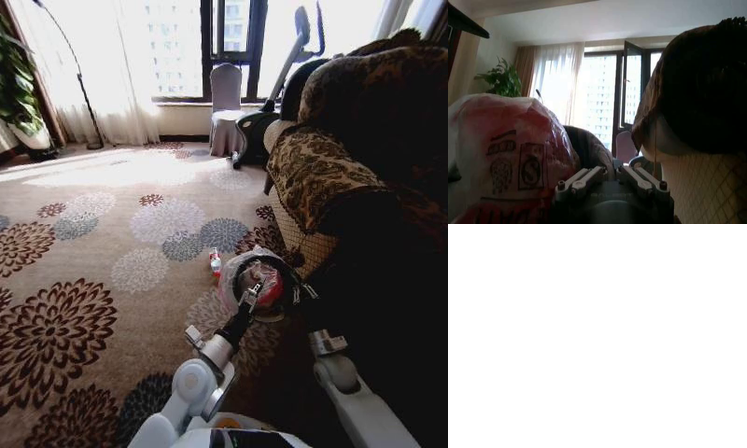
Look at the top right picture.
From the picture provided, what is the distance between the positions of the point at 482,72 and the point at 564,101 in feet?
5.095

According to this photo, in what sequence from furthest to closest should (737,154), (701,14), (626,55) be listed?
1. (626,55)
2. (701,14)
3. (737,154)

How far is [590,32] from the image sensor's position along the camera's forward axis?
293.9cm

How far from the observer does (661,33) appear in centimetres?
278.9

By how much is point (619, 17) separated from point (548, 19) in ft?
4.181

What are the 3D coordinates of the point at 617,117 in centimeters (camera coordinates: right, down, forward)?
(40.1, 3.9, 308.6)

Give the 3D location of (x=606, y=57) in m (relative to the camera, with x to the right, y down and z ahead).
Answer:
(0.181, -0.966, 3.408)

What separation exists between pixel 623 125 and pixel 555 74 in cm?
175.8

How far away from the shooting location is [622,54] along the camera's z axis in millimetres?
3331

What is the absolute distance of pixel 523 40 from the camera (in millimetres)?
3388

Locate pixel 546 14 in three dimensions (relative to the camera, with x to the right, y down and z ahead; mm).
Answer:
(-887, -1314, 2613)

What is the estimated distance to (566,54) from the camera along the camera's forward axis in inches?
134.84

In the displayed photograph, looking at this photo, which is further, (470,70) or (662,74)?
(470,70)

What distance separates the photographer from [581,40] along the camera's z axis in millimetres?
3216

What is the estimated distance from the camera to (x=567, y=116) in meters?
3.092

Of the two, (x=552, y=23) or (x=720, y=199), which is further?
(x=552, y=23)

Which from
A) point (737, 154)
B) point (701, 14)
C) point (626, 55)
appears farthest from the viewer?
point (626, 55)

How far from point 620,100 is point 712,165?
9.261 feet

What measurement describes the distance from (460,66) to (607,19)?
270.5 cm

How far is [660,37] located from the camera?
113.23 inches

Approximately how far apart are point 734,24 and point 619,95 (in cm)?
288.5

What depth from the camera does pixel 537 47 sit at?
11.670 ft

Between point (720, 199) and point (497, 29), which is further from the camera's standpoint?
point (497, 29)
